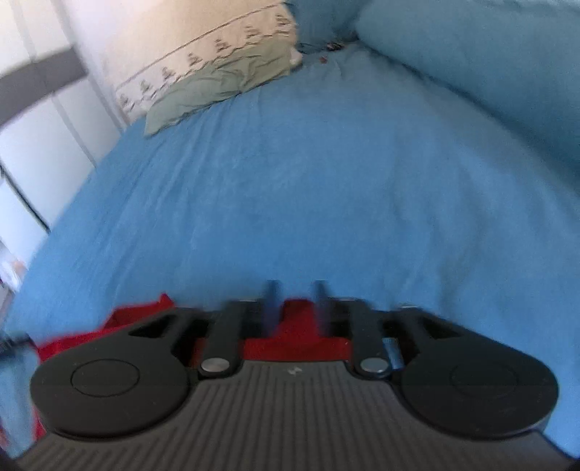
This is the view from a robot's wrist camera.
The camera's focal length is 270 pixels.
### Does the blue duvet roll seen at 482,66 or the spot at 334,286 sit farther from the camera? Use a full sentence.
Given the blue duvet roll seen at 482,66 and the spot at 334,286, the farther one from the lens is the blue duvet roll seen at 482,66.

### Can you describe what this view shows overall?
The camera looks across a wide surface covered in smooth blue fabric, like a bed, with a patterned cushion and other soft items at the far end. Red cloth lies in the foreground, partly hidden by a black gripper. White panels with a grey band are visible on the left.

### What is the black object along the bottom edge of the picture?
A gripper

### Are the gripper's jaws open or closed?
Open

